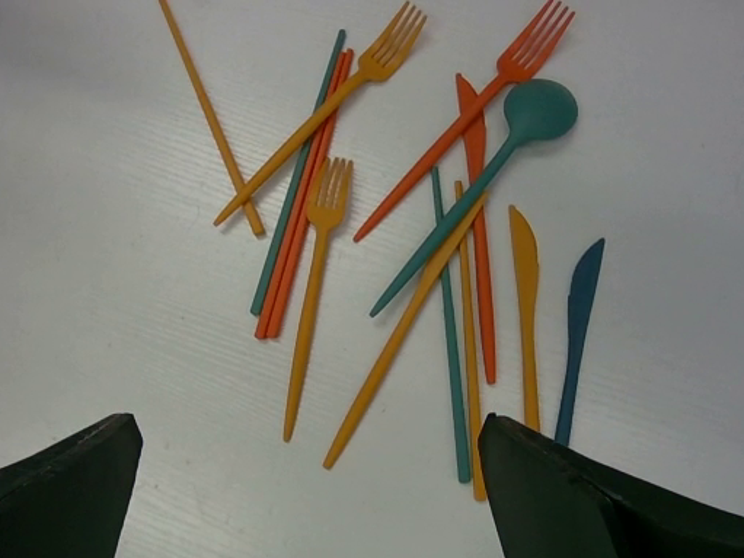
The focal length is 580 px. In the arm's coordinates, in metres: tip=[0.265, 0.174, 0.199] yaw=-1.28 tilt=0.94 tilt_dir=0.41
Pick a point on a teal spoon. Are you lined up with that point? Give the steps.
Teal spoon: pixel (540, 109)
Where the gripper would land if lowered straight down: (364, 405)
Offset right in the picture: about 0.106 m
Offset up in the picture: about 0.169 m
Picture right, in the arm's axes = (cos(yaw), sin(yaw)) = (cos(-1.28), sin(-1.28)) = (0.287, -0.958)
Picture up, in the arm's axes = (-sin(yaw), cos(yaw)) = (0.958, 0.287)
Move = offset right * picture right + offset up * picture up = 0.106 * (0.287, -0.958) + 0.169 * (0.958, 0.287) = (0.192, -0.053) m
New position = tip + move = (0.265, 0.174) + (0.192, -0.053) = (0.457, 0.121) m
Distance to move = sqrt(0.192^2 + (-0.053)^2) = 0.199 m
Lined up (within 0.02 m)? 0.199 >= 0.02, so no
